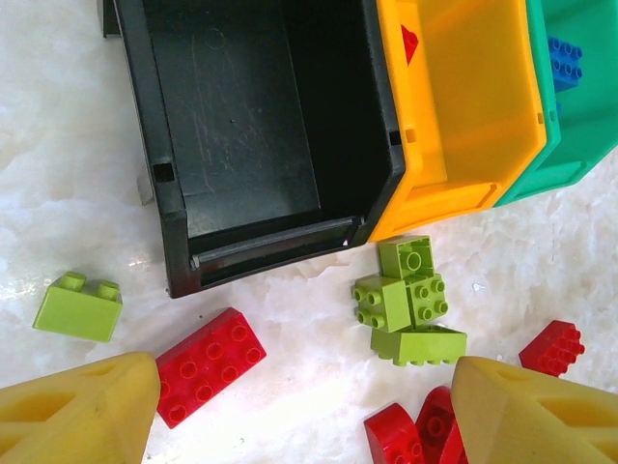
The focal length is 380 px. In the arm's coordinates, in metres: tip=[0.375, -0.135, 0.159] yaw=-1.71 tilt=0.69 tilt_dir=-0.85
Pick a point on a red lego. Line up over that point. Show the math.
Red lego: at (213, 357)
Where the gripper would land: (187, 304)
Gap right in the image ≈ 0.011 m
Gap up in the image ≈ -0.027 m
Image right, in the arm's axes = (cos(yaw), sin(yaw)) = (cos(-1.71), sin(-1.71)) = (-0.139, -0.990)
Image up, in the arm's axes = (-sin(yaw), cos(yaw)) = (0.990, -0.139)
Move = gap right · image right + gap up · image up = 0.011 · (-0.139, -0.990) + (-0.027) · (0.990, -0.139) = (-0.028, -0.007) m
Target = tip + move = (0.375, -0.135) + (-0.028, -0.007) = (0.347, -0.142) m
Distance to move = √((-0.028)² + (-0.007)²) = 0.029 m
Lined up to begin with (within 0.02 m)? 0.029 ≥ 0.02, so no
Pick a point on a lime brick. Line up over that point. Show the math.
Lime brick: at (75, 311)
Where the gripper would land: (187, 304)
Gap right in the image ≈ -0.055 m
Gap up in the image ≈ 0.003 m
Image right, in the arm's axes = (cos(yaw), sin(yaw)) = (cos(-1.71), sin(-1.71)) = (-0.139, -0.990)
Image up, in the arm's axes = (-sin(yaw), cos(yaw)) = (0.990, -0.139)
Move = gap right · image right + gap up · image up = -0.055 · (-0.139, -0.990) + 0.003 · (0.990, -0.139) = (0.011, 0.054) m
Target = tip + move = (0.375, -0.135) + (0.011, 0.054) = (0.386, -0.081) m
Distance to move = √(0.011² + 0.054²) = 0.055 m
Lined up to begin with (within 0.02 m)? 0.055 ≥ 0.02, so no
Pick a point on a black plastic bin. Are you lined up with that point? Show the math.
Black plastic bin: at (275, 163)
Where the gripper would land: (187, 304)
Gap right in the image ≈ 0.052 m
Gap up in the image ≈ 0.088 m
Image right, in the arm's axes = (cos(yaw), sin(yaw)) = (cos(-1.71), sin(-1.71)) = (-0.139, -0.990)
Image up, in the arm's axes = (-sin(yaw), cos(yaw)) = (0.990, -0.139)
Move = gap right · image right + gap up · image up = 0.052 · (-0.139, -0.990) + 0.088 · (0.990, -0.139) = (0.080, -0.064) m
Target = tip + move = (0.375, -0.135) + (0.080, -0.064) = (0.455, -0.199) m
Distance to move = √(0.080² + (-0.064)²) = 0.102 m
Lined up (within 0.02 m)? 0.102 ≥ 0.02, so no
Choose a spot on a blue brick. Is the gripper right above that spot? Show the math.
Blue brick: at (565, 55)
Where the gripper would land: (187, 304)
Gap right in the image ≈ 0.273 m
Gap up in the image ≈ 0.188 m
Image right, in the arm's axes = (cos(yaw), sin(yaw)) = (cos(-1.71), sin(-1.71)) = (-0.139, -0.990)
Image up, in the arm's axes = (-sin(yaw), cos(yaw)) = (0.990, -0.139)
Move = gap right · image right + gap up · image up = 0.273 · (-0.139, -0.990) + 0.188 · (0.990, -0.139) = (0.148, -0.296) m
Target = tip + move = (0.375, -0.135) + (0.148, -0.296) = (0.523, -0.431) m
Distance to move = √(0.148² + (-0.296)²) = 0.331 m
Lined up (within 0.02 m)? 0.331 ≥ 0.02, so no
